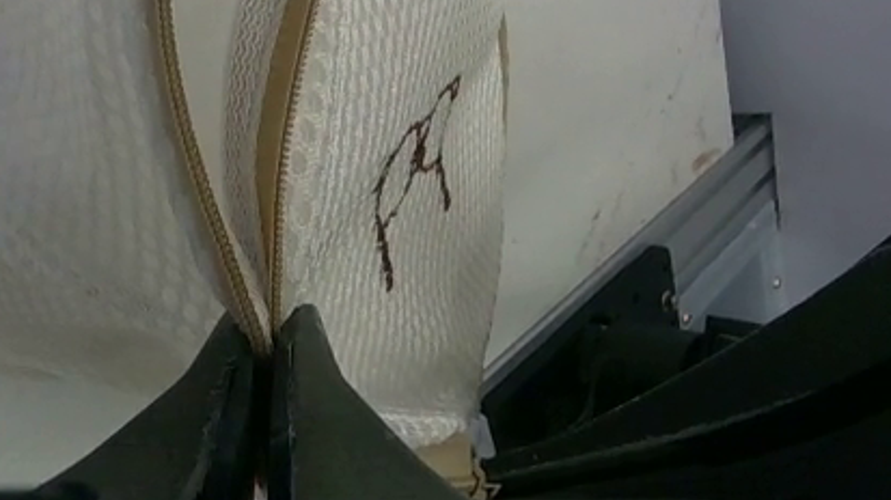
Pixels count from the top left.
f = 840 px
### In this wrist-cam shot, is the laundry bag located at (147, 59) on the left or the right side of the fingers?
left

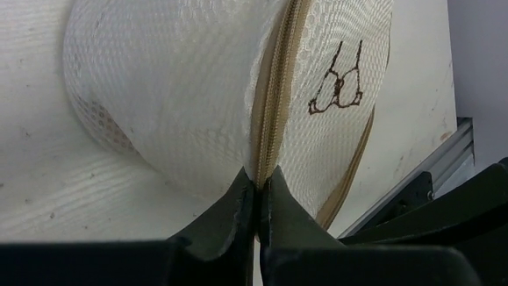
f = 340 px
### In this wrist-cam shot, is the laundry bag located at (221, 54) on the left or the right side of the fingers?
left

